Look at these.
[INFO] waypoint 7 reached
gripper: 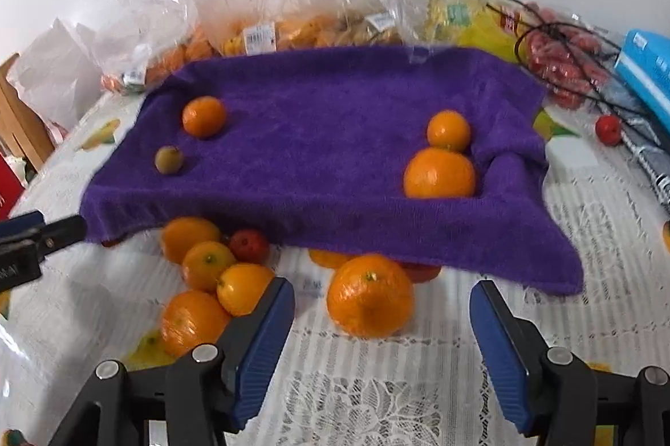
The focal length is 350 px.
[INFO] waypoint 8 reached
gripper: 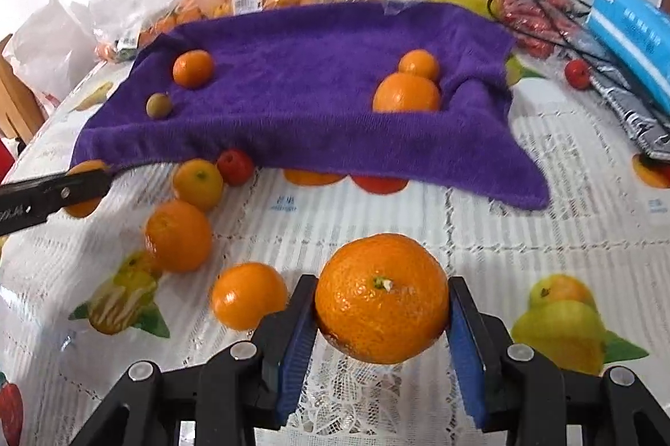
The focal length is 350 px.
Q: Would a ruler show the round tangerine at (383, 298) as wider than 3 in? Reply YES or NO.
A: NO
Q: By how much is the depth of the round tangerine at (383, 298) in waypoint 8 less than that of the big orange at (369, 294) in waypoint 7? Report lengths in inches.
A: 2.3 in
